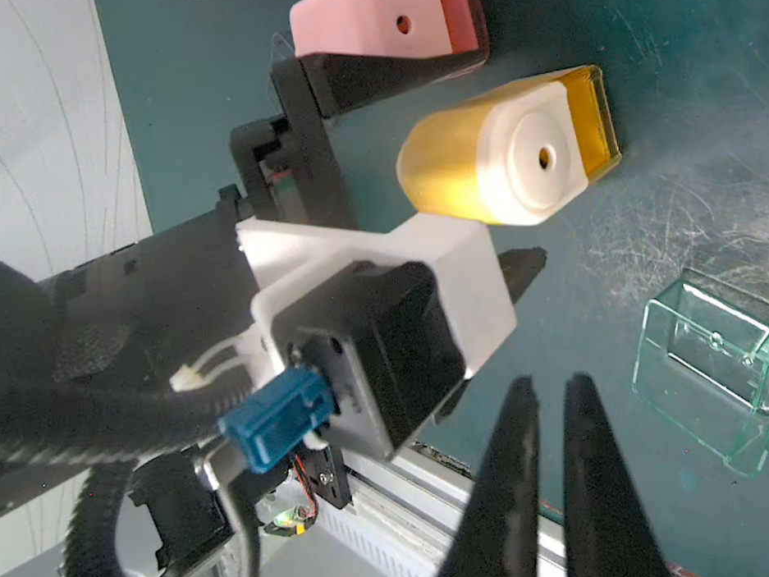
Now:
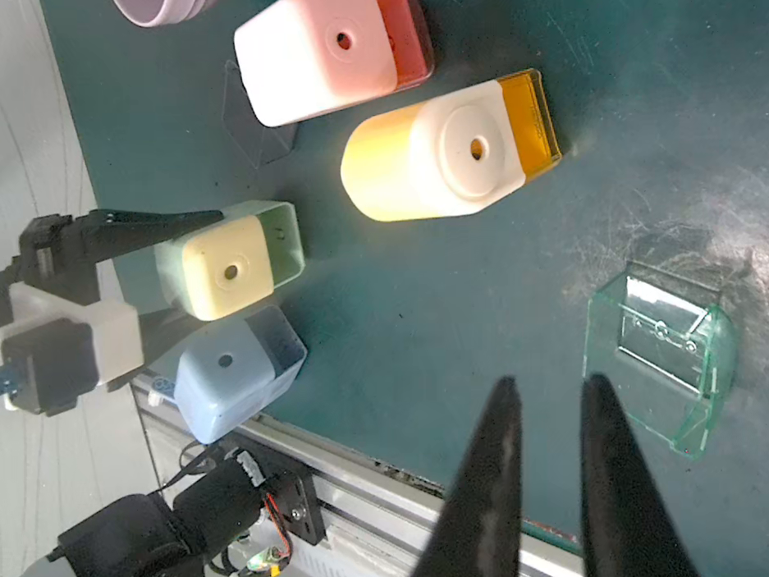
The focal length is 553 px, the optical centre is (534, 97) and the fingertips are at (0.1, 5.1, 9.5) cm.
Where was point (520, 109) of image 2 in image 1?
[583, 110]
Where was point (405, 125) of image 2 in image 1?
[471, 127]
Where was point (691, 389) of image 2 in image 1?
[744, 403]
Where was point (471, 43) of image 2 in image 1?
[529, 31]
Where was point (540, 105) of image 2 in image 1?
[600, 103]
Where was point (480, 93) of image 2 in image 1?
[546, 96]
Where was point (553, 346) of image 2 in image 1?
[597, 346]
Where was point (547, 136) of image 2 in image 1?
[607, 135]
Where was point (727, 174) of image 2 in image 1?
out of view
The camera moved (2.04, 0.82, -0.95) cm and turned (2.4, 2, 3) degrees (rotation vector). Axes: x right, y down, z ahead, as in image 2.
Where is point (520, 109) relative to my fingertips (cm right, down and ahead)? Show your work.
Match in image 1: (583, 110)
Lens distortion: small
Without the rotation = (583, 110) rotated by (-2.4, -2, -3) degrees = (565, 131)
Shift in x = 565 - 520 = 45 px
Pixels from centre = 565 - 534 = 31 px
Depth = (focal length * move right - pixels from centre * move ahead) / shift = (553 * 2.04 - 31 * (-0.95)) / 45 = (1128.12 - (-29.45)) / 45 = 1157.57 / 45 = 25.7 cm
Right of the camera = (x - centre x) * depth / focal length = (520 - 534) * 25.7 / 553 = -0.7 cm
Down from the camera = (y - centre y) * depth / focal length = (109 - 97) * 25.7 / 553 = 0.6 cm
From the fingertips = (right, down, depth) - fingertips = (-0.7, 0.6, 25.7) - (0.1, 5.1, 9.5) = (-0.8, -4.5, 16.2) cm
Between the fingers? no
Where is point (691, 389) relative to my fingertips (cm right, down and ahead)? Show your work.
Match in image 1: (744, 403)
Lens distortion: small
Without the rotation = (744, 403) rotated by (-2.4, -2, -3) degrees = (743, 418)
Shift in x = 743 - 691 = 52 px
Pixels from centre = 743 - 534 = 209 px
Depth = (focal length * move right - pixels from centre * move ahead) / shift = (553 * 2.04 - 209 * (-0.95)) / 52 = (1128.12 - (-198.55)) / 52 = 1326.67 / 52 = 25.5 cm
Right of the camera: about 7.2 cm
Down from the camera: about 12.6 cm
From the fingertips = (right, down, depth) - fingertips = (7.2, 12.6, 25.5) - (0.1, 5.1, 9.5) = (7.1, 7.5, 16.0) cm
Between the fingers? no
